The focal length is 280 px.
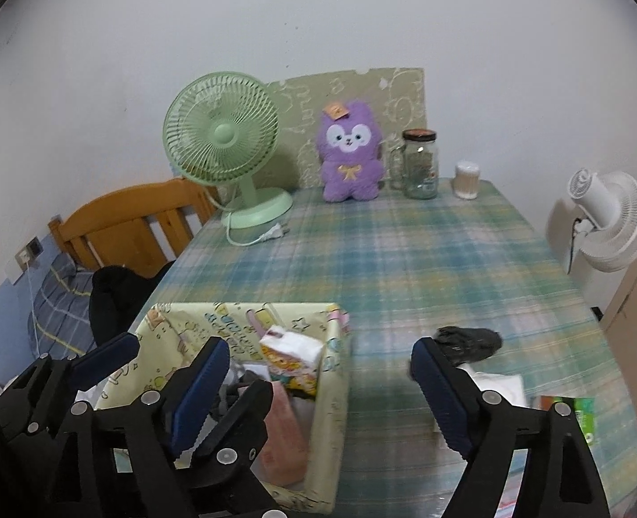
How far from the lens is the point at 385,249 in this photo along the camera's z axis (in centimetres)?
42.9

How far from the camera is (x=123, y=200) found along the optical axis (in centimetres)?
71.8

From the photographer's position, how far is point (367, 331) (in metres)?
0.308

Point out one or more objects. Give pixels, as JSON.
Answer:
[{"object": "green-orange pack", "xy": [580, 412]}]

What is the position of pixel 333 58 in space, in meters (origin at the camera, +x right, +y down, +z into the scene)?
(0.032, -0.446, 0.493)

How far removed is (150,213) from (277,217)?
468 mm

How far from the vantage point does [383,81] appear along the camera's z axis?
1.685 ft

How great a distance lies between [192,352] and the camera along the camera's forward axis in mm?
283

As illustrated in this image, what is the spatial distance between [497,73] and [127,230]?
1.195m

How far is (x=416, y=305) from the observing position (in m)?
0.325

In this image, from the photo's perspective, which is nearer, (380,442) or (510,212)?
(380,442)

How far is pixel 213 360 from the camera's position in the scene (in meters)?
0.097

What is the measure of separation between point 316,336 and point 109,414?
0.182 meters

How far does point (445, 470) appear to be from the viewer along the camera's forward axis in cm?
16.4

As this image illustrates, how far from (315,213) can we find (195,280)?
276mm

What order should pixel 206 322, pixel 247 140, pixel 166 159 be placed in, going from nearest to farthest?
pixel 206 322 → pixel 247 140 → pixel 166 159

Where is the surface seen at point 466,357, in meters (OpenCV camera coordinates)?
(0.133, 0.087, 0.210)
